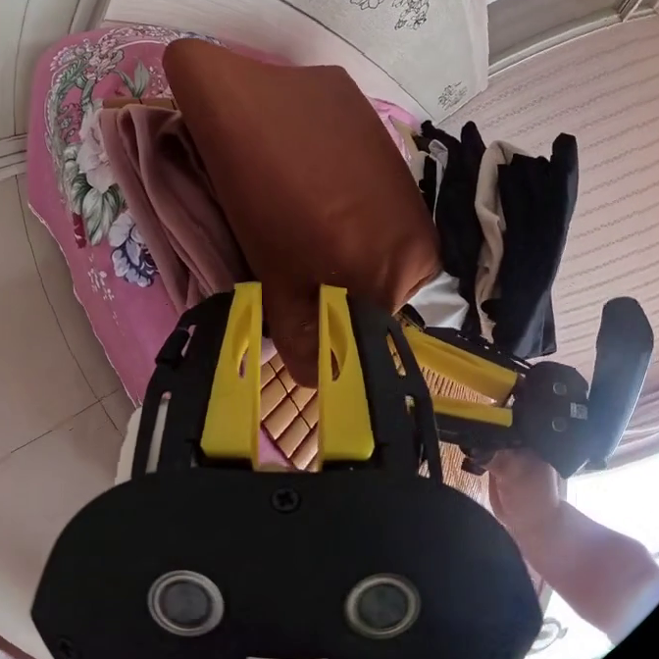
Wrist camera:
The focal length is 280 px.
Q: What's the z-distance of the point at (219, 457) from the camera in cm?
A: 6.3
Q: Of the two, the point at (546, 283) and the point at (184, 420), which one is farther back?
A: point at (546, 283)
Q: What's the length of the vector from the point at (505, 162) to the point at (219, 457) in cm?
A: 48.8
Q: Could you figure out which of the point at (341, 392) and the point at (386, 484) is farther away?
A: point at (341, 392)
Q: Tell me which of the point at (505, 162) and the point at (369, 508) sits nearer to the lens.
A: point at (369, 508)
